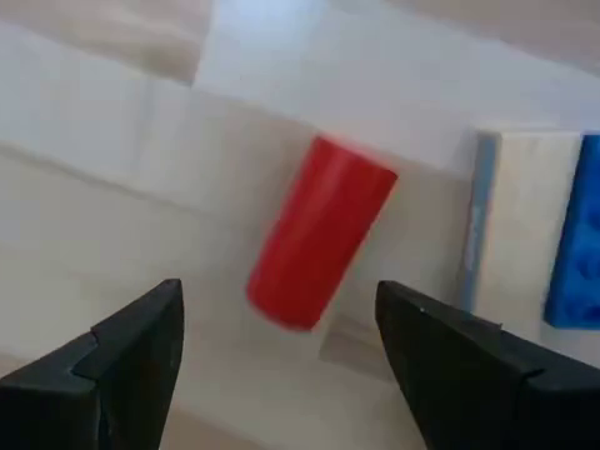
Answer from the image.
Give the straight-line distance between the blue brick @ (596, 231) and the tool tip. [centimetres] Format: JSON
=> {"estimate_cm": 10.4}
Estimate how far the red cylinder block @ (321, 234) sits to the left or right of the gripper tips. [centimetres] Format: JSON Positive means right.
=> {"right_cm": 1.4}
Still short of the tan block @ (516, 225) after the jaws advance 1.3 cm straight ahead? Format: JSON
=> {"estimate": true}
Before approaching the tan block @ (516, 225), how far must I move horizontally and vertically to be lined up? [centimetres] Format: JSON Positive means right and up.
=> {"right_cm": 7.9, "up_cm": 1.0}
